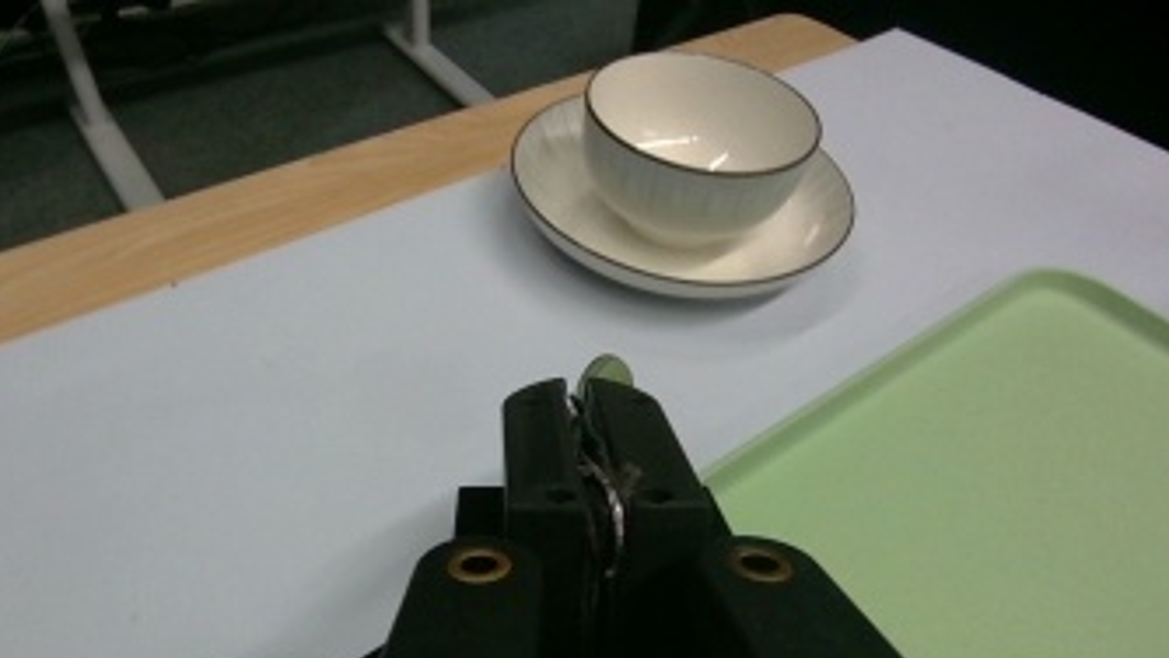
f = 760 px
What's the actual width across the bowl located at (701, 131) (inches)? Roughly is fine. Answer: about 4 inches
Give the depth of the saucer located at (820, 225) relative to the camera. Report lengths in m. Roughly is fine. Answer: about 0.39 meters
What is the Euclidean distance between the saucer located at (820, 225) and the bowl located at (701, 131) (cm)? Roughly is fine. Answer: about 8 centimeters
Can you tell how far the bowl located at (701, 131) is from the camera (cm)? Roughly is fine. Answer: about 41 centimeters
